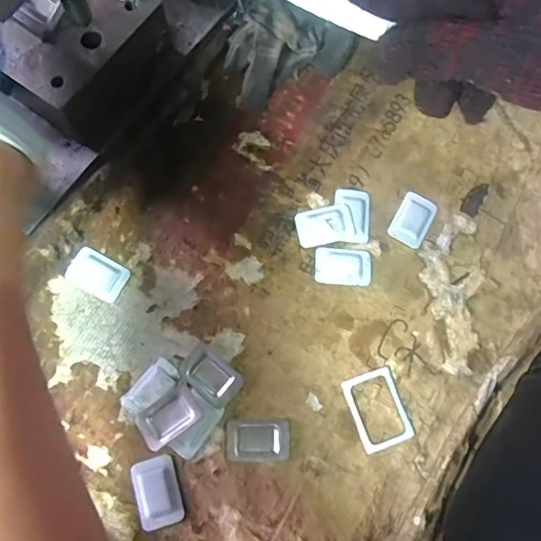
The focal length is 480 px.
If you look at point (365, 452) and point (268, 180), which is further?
point (268, 180)

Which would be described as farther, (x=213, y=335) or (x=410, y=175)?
(x=410, y=175)

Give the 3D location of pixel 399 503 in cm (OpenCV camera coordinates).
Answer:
(8.2, 14.9, 30.7)

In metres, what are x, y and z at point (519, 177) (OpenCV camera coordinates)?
(0.193, -0.072, 0.372)

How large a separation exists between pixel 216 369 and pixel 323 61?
0.814 feet

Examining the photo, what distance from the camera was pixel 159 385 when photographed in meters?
0.316

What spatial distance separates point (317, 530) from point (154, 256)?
0.210 metres

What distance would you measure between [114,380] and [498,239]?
11.56 inches

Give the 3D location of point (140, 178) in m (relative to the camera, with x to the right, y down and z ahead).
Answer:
(-0.095, -0.067, 0.349)

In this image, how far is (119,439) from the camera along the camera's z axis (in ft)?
1.013

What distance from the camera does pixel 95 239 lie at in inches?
13.46

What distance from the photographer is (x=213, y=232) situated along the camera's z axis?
13.66 inches

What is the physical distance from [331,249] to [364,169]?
2.77 inches

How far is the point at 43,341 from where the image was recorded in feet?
1.062

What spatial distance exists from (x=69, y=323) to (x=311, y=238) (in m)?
0.178

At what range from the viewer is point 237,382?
1.034 feet

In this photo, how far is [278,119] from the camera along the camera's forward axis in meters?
0.370

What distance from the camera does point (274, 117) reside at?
0.371 m

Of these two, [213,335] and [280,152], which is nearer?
[213,335]

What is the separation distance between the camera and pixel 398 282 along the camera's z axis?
13.67 inches

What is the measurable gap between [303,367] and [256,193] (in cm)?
13.0
